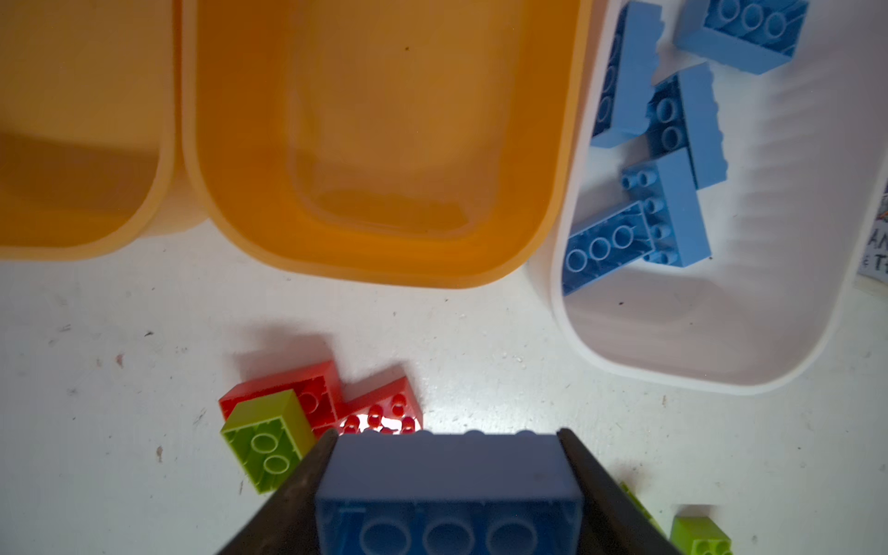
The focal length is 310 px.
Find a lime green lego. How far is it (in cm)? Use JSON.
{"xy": [266, 430], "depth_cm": 16.7}
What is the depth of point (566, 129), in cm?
13.8
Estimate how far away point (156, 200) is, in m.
0.13
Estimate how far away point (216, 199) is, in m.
0.13
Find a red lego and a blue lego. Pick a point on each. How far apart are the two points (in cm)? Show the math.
Red lego: pixel (312, 382), depth ≈ 19.4 cm
Blue lego: pixel (414, 494), depth ≈ 6.5 cm
Gap across the image ≈ 8.0 cm
Depth gap = 19.4 - 6.5 = 12.9 cm
Total distance = sqrt(gap across the image^2 + depth gap^2) = sqrt(8.0^2 + 12.9^2) = 15.2 cm
